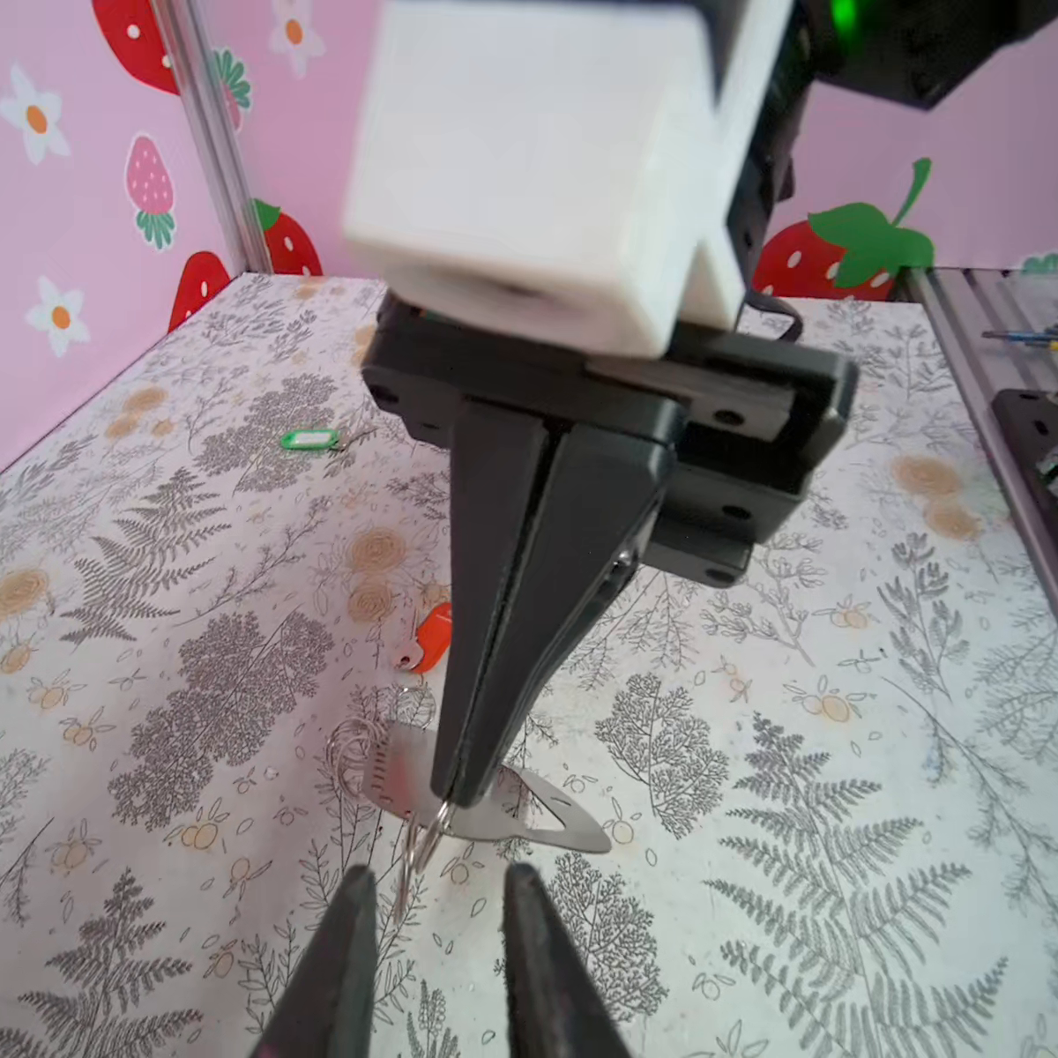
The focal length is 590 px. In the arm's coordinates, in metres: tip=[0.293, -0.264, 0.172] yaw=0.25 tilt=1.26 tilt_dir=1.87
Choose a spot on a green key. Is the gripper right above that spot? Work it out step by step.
Green key: pixel (304, 442)
Spot straight below the gripper: below the picture
Error right in the picture ~ -0.130 m
Error up in the picture ~ 0.360 m
Picture right, in the arm's axes = (cos(yaw), sin(yaw)) = (cos(0.25), sin(0.25)) = (0.969, 0.247)
Picture up, in the arm's axes = (-sin(yaw), cos(yaw)) = (-0.247, 0.969)
Move = error right * picture right + error up * picture up = -0.130 * (0.969, 0.247) + 0.360 * (-0.247, 0.969) = (-0.215, 0.317) m
Goal = tip + move = (0.293, -0.264) + (-0.215, 0.317) = (0.078, 0.053) m
Distance to move = sqrt((-0.215)**2 + 0.317**2) = 0.383 m
Lined up (within 0.02 m)? 0.383 >= 0.02, so no
